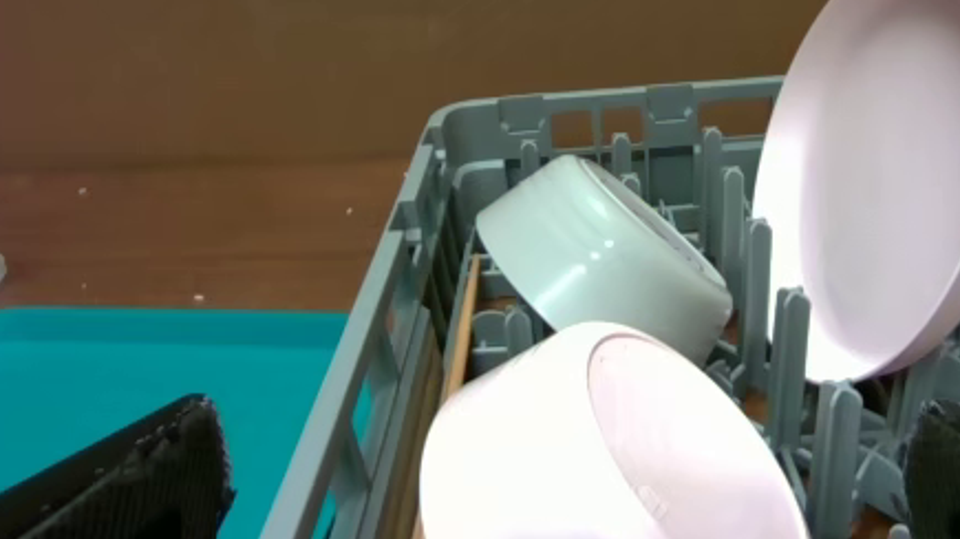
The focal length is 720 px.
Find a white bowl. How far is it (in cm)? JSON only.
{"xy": [603, 257], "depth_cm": 26.4}
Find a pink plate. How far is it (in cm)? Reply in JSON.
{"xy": [901, 157], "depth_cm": 30.3}
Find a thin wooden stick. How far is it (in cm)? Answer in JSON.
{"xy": [453, 356], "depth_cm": 35.8}
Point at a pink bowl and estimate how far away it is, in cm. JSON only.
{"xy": [614, 456], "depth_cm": 17.6}
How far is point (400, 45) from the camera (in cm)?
59.5
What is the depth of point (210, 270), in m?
0.490
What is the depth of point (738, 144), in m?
0.456
